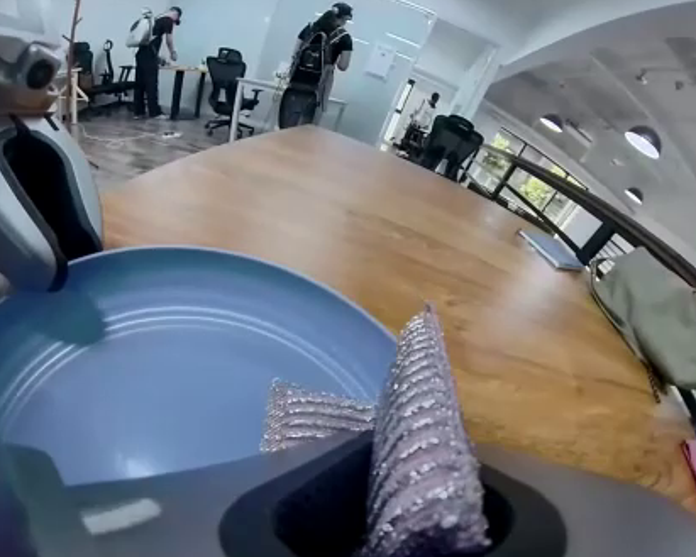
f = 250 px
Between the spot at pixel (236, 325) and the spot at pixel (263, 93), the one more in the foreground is the spot at pixel (236, 325).
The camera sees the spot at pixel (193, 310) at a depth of 13.6 cm.
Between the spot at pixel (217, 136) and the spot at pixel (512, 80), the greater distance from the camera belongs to the spot at pixel (512, 80).
